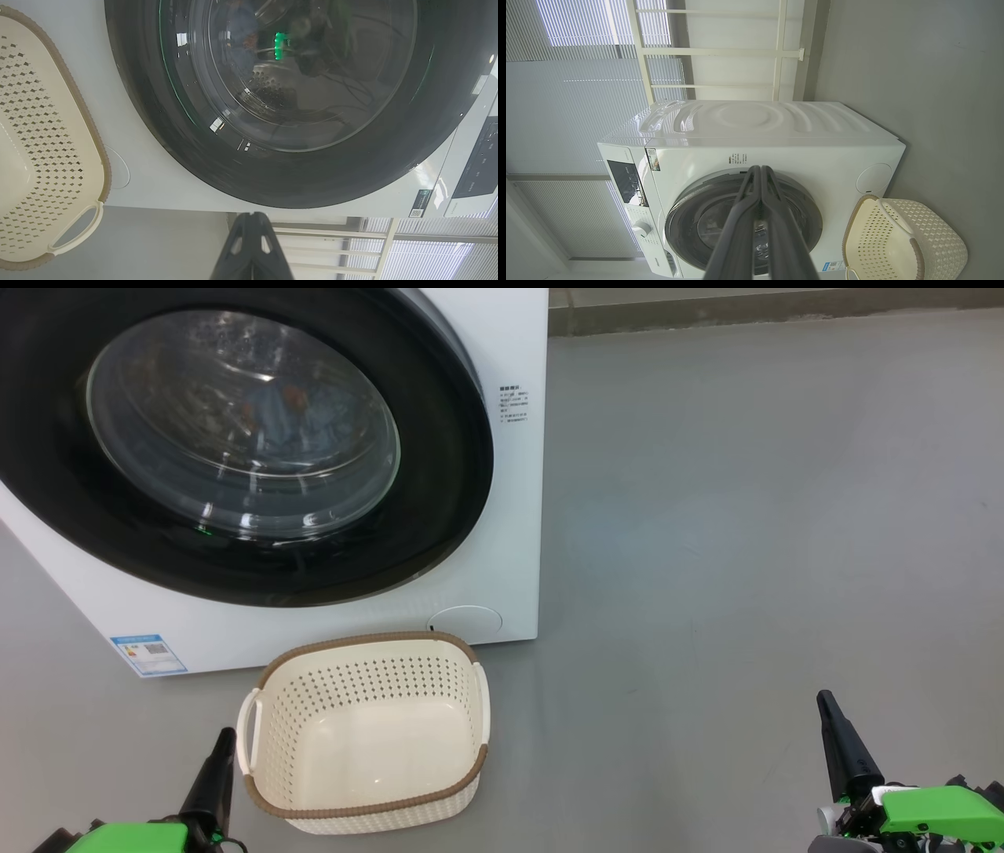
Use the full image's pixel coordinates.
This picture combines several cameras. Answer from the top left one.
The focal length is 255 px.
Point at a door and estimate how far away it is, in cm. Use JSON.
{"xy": [291, 174], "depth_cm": 39.5}
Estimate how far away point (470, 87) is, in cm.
27.4
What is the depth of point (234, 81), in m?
0.40
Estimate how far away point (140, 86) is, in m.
0.34
